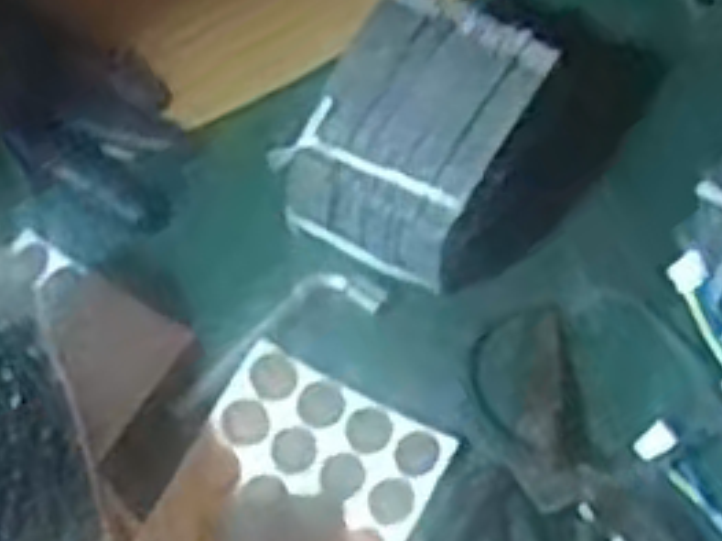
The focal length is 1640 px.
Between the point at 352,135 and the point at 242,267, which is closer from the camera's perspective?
the point at 352,135

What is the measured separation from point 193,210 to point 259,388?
0.320ft

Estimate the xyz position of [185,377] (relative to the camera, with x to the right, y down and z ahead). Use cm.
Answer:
(-8.0, 4.9, 75.3)

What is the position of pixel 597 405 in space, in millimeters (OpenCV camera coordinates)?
(108, 61, 746)

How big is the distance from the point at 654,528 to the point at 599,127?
214mm

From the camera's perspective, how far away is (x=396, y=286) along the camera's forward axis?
2.496 feet

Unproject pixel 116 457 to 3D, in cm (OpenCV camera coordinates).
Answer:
(-10.9, 8.3, 73.5)

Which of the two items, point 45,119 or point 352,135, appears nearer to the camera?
point 352,135

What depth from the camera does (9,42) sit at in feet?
2.629

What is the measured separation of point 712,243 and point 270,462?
0.227 meters

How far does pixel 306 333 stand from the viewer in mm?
757

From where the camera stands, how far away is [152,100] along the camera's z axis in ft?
2.638

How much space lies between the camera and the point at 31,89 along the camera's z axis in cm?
78.8

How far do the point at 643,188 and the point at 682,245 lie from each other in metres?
0.054

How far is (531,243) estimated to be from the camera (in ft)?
2.597

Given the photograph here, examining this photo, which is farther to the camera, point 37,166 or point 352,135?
point 37,166

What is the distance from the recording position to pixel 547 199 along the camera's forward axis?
801 mm

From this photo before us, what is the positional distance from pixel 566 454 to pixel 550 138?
17.1 centimetres

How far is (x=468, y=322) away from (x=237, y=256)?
0.372 feet

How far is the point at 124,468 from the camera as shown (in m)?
0.734

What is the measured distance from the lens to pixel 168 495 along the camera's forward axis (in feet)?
2.395
